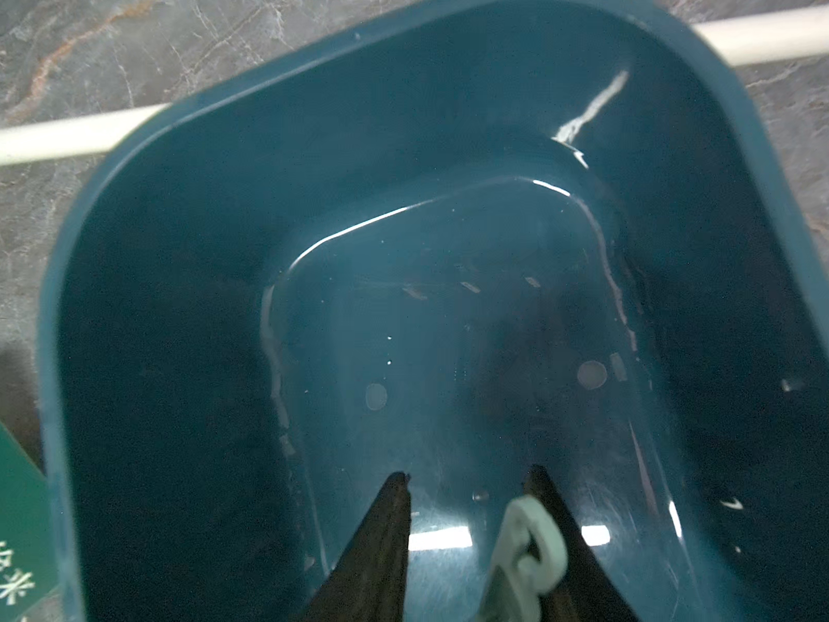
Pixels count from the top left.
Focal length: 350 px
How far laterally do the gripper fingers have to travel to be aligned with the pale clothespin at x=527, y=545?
right 0.9 centimeters
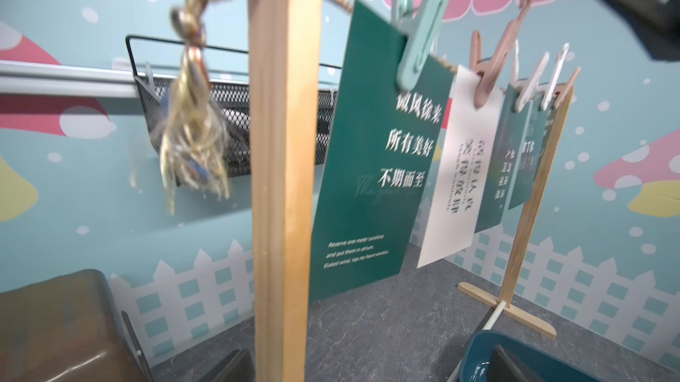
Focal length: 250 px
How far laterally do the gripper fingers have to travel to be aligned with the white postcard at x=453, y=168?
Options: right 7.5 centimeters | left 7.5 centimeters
right 7.5 centimeters
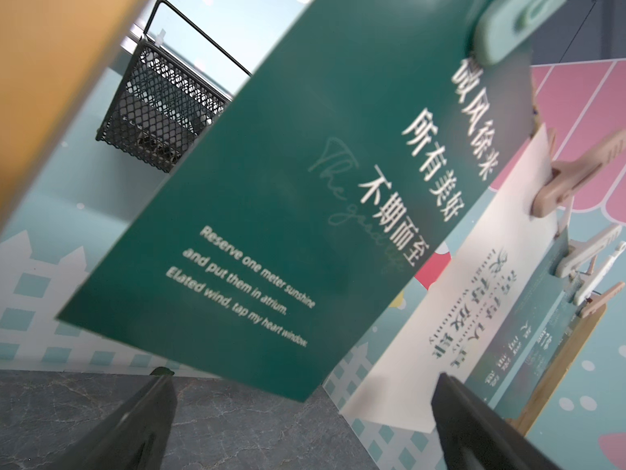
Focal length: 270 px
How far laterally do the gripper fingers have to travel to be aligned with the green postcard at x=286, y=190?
left 0.4 centimeters
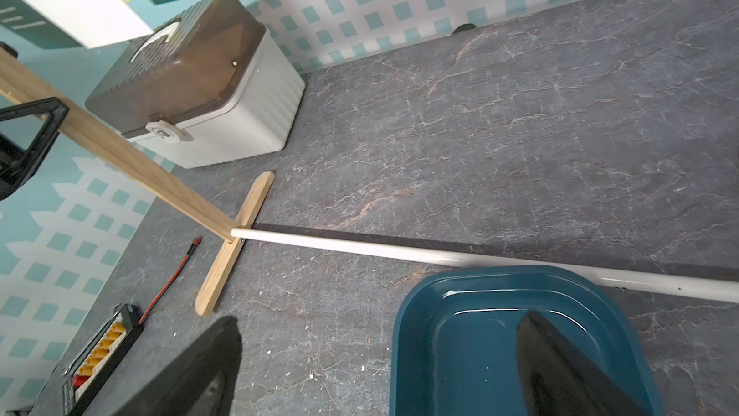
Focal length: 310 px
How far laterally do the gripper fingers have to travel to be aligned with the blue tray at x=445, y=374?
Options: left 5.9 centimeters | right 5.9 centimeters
right 5.9 centimeters
